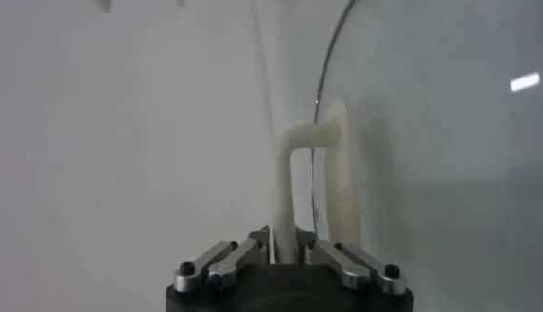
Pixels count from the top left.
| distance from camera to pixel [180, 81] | 0.57 meters |
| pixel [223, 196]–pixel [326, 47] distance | 0.34 meters |
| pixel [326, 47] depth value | 0.30 meters |
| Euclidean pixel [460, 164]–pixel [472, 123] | 0.02 meters |
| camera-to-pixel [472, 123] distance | 0.15 meters |
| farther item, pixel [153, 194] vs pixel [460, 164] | pixel [153, 194] |
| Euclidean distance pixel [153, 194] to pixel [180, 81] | 0.21 meters |
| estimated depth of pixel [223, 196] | 0.56 meters |
